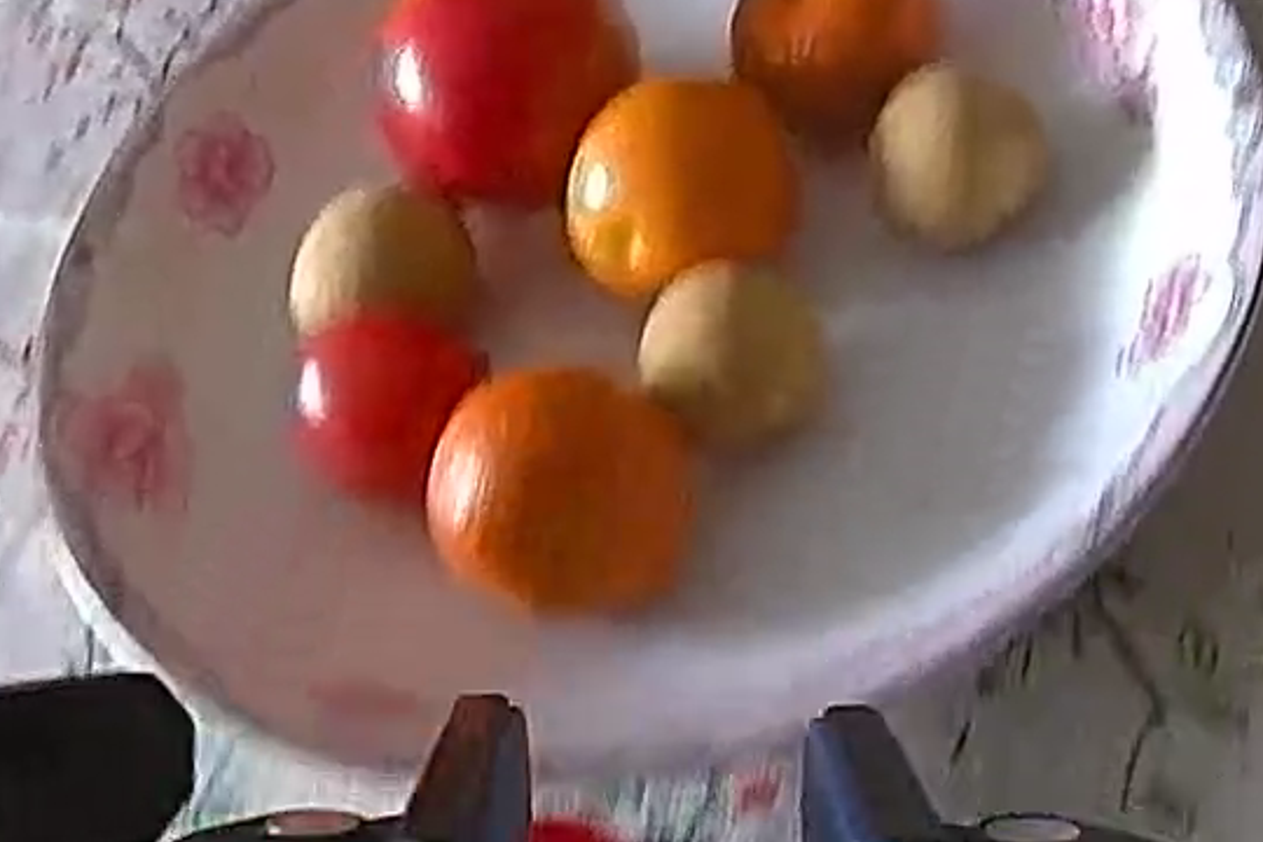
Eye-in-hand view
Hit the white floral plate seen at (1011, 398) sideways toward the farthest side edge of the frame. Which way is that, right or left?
Left.
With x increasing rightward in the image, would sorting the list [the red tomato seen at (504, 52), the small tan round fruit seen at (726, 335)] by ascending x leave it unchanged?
Yes.
